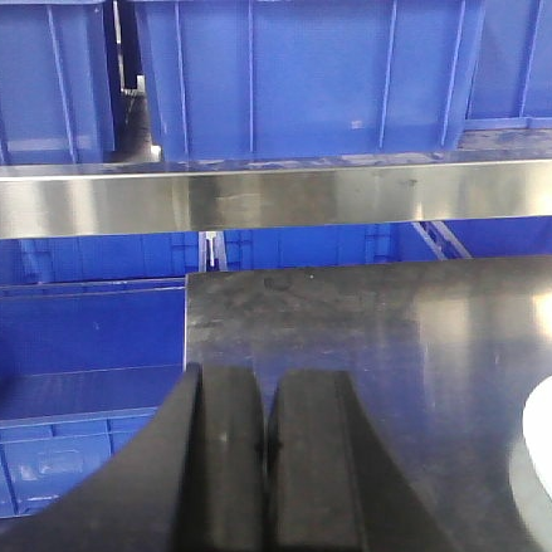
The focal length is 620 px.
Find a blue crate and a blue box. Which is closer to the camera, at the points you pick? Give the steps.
Blue crate: at (25, 390), depth ≈ 114.0 cm
Blue box: at (252, 78), depth ≈ 59.8 cm
Compare the depths: 59.8 < 114.0
Closer: blue box
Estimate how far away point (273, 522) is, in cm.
7.9
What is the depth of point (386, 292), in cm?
57.7
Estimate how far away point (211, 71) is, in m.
0.595
